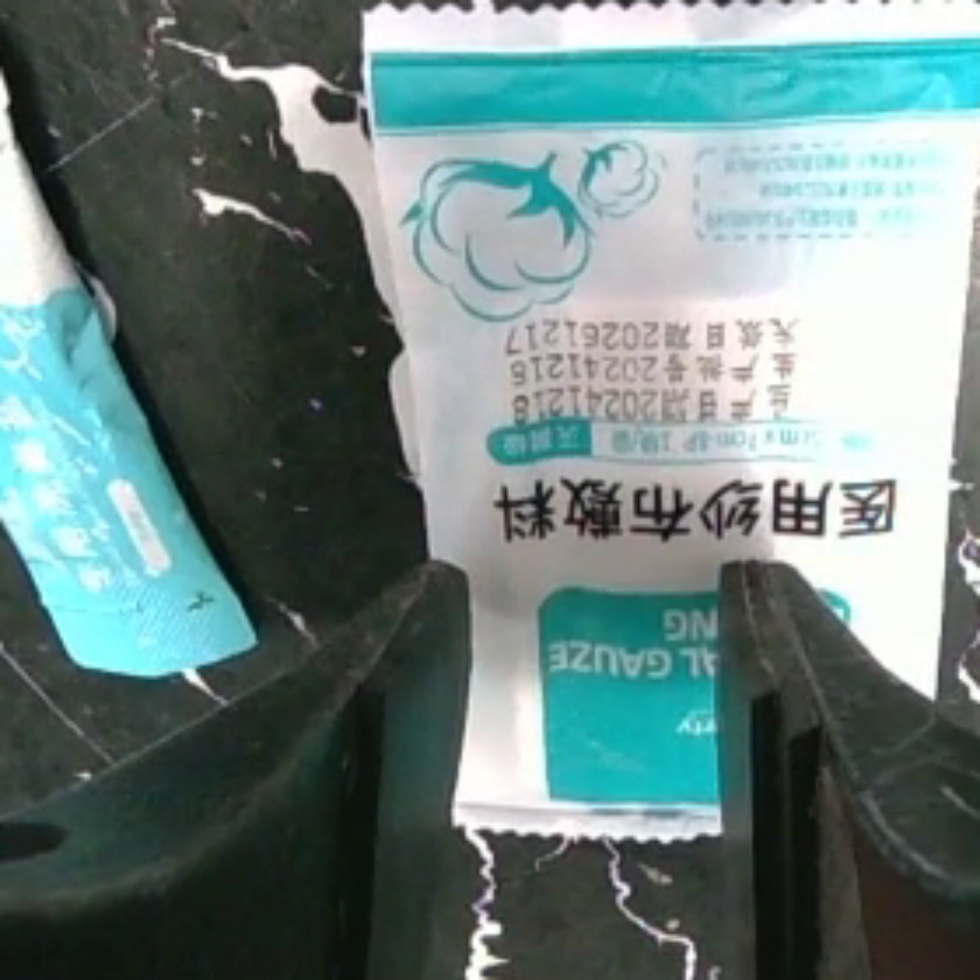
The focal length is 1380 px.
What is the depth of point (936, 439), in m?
0.150
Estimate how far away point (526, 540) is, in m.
0.153
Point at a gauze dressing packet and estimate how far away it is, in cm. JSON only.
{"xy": [680, 222], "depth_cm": 13.7}
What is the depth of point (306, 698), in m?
0.095
